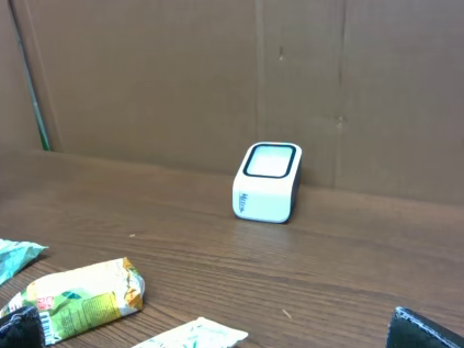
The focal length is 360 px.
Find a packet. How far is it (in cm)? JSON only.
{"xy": [88, 295], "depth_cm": 34.8}
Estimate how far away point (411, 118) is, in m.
0.531
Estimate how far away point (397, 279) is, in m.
0.396
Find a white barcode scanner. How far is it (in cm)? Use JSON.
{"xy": [266, 184], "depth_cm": 52.0}
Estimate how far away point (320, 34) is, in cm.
55.1
